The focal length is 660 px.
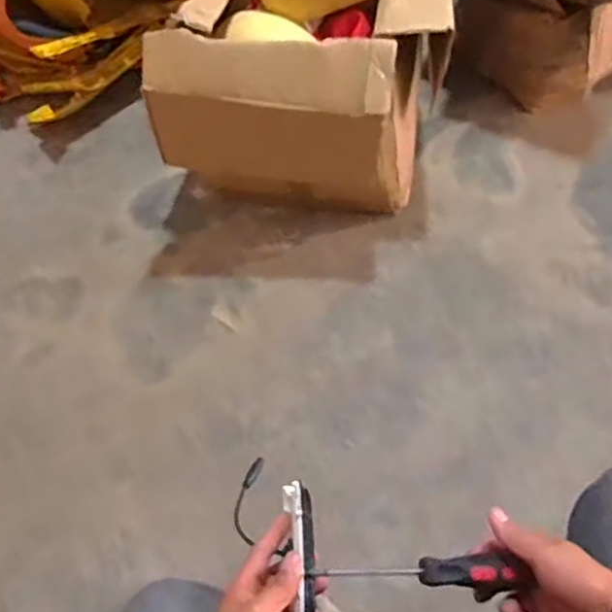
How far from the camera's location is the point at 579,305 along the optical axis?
1.163 meters

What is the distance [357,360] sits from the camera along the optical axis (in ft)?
3.859

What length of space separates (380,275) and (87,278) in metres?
0.577

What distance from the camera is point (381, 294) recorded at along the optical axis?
1.237 meters

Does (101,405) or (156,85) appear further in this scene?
(101,405)

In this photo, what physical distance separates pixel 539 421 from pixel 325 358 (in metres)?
0.373

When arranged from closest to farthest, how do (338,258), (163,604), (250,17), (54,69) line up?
(163,604), (250,17), (338,258), (54,69)

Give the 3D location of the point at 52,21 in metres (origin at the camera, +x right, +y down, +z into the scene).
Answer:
(-0.561, -0.633, 1.471)

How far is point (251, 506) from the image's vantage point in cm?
104.1

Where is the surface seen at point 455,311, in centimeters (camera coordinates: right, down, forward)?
(27.0, 0.8, 118.7)

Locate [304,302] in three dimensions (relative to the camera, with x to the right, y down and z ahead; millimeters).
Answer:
(-2, -8, 1244)

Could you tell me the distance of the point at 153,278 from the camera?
4.273ft

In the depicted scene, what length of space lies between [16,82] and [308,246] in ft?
2.810

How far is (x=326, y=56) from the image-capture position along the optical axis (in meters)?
0.989

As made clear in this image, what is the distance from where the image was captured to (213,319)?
4.046 ft

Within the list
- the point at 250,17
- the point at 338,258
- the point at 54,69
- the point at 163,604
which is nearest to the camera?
the point at 163,604

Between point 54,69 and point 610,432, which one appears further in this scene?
point 54,69

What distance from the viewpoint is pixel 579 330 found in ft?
3.730

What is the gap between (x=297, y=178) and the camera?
121.3cm

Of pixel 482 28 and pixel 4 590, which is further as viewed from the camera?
pixel 482 28

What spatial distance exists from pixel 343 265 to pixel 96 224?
52.3 cm

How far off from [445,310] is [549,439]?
28.3cm

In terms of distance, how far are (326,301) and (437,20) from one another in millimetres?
520
